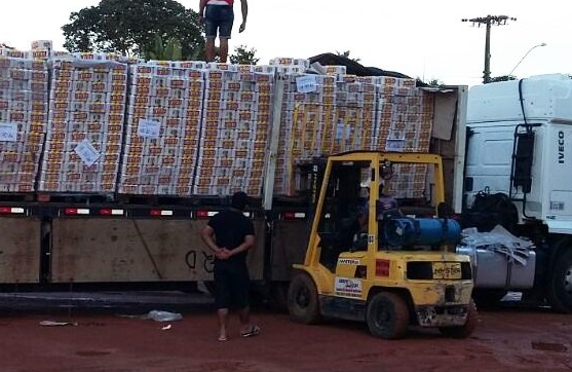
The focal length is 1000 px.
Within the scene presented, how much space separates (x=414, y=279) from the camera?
37.9ft

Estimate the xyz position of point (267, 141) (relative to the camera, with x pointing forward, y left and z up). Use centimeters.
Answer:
(1332, 25, 59)

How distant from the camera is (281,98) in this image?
13.2 meters

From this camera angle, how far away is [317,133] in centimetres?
1359

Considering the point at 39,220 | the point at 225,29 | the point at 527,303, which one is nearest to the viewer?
the point at 39,220

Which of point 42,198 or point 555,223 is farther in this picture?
point 555,223

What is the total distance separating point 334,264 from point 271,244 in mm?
1241

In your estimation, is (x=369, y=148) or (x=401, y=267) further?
(x=369, y=148)

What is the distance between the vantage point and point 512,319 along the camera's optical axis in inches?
581

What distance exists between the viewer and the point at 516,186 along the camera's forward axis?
51.4ft

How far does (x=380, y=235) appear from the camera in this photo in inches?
469

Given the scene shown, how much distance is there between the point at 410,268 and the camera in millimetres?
11594

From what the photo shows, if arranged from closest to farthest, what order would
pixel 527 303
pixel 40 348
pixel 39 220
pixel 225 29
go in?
pixel 40 348
pixel 39 220
pixel 225 29
pixel 527 303

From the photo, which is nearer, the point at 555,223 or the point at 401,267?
the point at 401,267

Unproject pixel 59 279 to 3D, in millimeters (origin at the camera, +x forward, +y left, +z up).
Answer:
(12503, 2839, -1163)

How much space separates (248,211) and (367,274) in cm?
234

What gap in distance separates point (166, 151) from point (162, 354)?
3280 millimetres

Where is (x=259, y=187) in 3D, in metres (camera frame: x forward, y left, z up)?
(13.54, 0.36, -0.02)

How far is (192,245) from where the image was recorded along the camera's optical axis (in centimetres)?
1329

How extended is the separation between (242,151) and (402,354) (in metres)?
3.82

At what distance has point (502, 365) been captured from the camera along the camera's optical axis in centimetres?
1029

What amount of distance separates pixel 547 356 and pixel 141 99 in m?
5.75

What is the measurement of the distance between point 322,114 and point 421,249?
2584 millimetres
